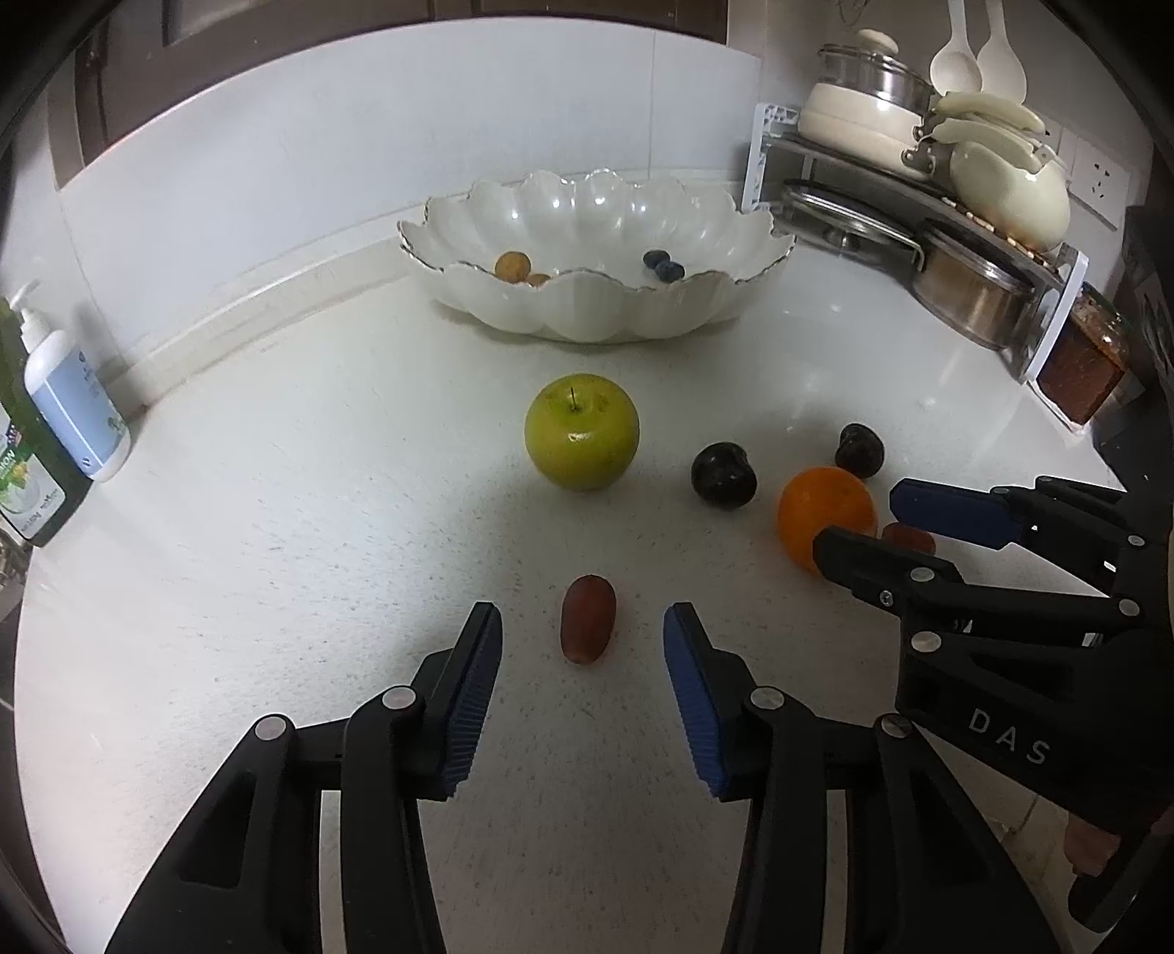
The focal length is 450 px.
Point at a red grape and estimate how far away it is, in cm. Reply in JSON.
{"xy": [587, 628], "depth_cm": 15.0}
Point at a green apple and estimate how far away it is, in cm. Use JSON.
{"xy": [580, 432], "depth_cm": 17.3}
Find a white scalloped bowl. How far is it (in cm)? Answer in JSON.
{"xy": [587, 314], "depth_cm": 21.7}
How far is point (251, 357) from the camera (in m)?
0.29
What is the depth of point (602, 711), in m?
0.14
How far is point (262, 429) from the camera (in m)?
0.24
